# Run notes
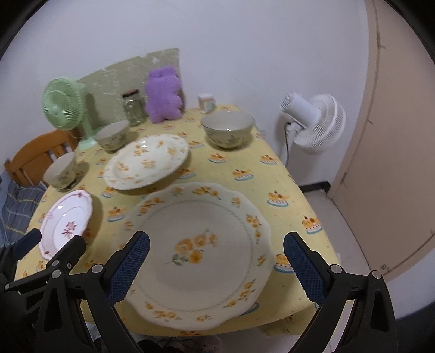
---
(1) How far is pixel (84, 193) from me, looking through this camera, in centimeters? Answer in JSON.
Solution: {"estimate_cm": 27.4}
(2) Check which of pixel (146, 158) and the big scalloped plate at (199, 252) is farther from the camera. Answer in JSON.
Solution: {"estimate": "pixel (146, 158)"}
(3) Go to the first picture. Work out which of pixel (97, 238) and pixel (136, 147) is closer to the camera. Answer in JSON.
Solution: {"estimate": "pixel (97, 238)"}
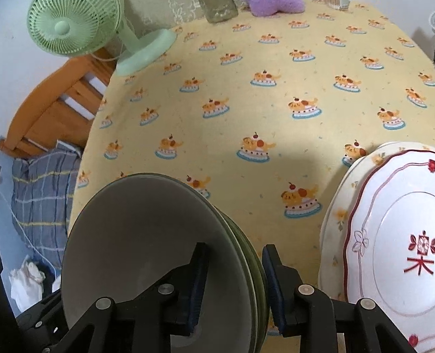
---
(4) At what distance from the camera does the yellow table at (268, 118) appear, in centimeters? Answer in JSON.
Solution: {"estimate_cm": 23.9}
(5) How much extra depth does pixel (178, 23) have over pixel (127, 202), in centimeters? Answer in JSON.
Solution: {"estimate_cm": 34.1}
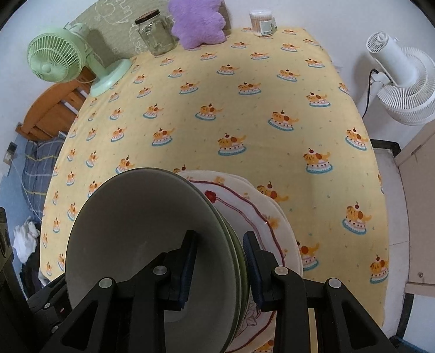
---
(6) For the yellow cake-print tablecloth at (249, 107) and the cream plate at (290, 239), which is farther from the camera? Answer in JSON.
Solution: {"estimate": "yellow cake-print tablecloth"}
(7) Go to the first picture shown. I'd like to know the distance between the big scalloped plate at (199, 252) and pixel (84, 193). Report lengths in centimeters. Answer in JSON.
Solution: {"estimate_cm": 27.5}
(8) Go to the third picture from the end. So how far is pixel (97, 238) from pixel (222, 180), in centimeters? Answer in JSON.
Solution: {"estimate_cm": 26.5}
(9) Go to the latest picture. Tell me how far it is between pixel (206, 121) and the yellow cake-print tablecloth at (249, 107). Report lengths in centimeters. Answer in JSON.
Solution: {"estimate_cm": 6.9}
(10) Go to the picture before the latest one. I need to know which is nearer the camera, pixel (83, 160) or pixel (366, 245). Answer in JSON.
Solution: {"estimate": "pixel (366, 245)"}
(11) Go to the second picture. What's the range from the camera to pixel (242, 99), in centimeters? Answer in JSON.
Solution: {"estimate_cm": 26.4}
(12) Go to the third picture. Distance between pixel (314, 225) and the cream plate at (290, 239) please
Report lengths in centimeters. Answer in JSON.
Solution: {"estimate_cm": 5.8}
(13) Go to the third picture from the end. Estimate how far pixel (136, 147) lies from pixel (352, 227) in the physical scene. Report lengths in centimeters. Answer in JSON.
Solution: {"estimate_cm": 138.2}
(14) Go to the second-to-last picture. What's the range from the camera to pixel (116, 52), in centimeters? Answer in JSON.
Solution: {"estimate_cm": 51.0}
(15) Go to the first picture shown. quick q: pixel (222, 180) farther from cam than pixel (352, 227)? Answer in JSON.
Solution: {"estimate": false}
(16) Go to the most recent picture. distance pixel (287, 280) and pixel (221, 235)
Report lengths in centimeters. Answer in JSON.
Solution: {"estimate_cm": 3.7}
